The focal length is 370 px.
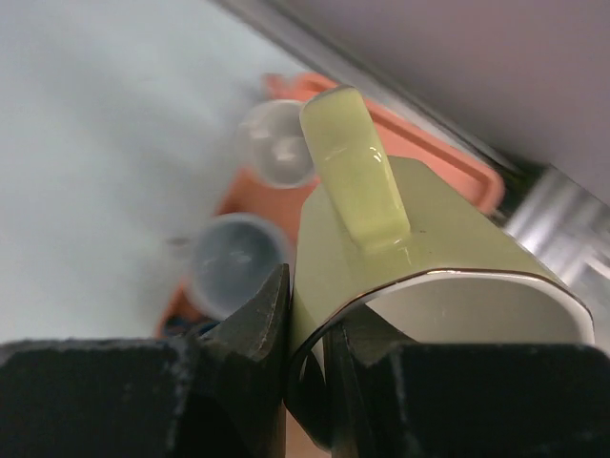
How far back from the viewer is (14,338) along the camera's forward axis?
0.42 meters

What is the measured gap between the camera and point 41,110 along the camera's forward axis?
1.311 feet

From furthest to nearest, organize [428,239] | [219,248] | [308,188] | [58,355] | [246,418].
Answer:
[308,188]
[219,248]
[428,239]
[246,418]
[58,355]

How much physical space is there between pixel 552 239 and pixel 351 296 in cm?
39.6

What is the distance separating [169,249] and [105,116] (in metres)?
0.16

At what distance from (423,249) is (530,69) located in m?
0.27

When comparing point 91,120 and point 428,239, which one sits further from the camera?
point 91,120

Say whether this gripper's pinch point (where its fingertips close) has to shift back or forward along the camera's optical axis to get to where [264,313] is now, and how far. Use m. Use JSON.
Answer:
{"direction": "back", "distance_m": 0.055}

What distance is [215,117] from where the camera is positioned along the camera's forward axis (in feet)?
1.29

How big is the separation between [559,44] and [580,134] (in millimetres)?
97

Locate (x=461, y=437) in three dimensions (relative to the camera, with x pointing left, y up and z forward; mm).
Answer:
(-12, -17, 30)

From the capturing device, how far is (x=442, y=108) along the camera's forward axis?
1.419ft

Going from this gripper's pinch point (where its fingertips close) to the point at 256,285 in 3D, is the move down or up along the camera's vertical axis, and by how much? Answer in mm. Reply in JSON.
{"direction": "down", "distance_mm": 29}

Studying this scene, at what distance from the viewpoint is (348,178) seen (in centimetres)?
9.1

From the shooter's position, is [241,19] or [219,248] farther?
[241,19]

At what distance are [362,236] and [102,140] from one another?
1.305 feet

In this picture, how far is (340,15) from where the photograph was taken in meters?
0.40

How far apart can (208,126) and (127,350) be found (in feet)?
1.28

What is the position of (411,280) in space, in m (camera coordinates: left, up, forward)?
(-0.024, -0.011, 0.088)

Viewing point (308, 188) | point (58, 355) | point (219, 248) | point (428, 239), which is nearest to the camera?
point (58, 355)

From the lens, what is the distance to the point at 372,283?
8.9 cm

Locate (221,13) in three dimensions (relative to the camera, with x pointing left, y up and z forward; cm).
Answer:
(9.2, 22.7, 38.6)

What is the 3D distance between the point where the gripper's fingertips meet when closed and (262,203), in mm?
245

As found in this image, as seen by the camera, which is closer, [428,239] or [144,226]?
[428,239]

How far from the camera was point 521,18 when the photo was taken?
25.4 centimetres

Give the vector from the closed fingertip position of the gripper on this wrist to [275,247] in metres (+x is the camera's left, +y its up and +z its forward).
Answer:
(0.026, 0.004, 0.151)

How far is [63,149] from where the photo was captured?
1.319 feet
